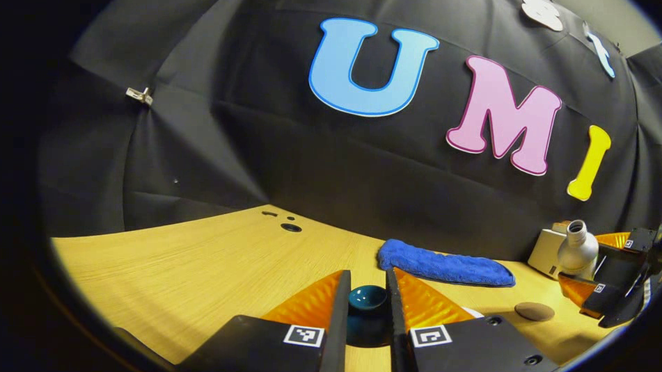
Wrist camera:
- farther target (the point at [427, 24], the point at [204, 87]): The point at [204, 87].
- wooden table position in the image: [202, 269]
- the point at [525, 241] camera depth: 47.7 centimetres.
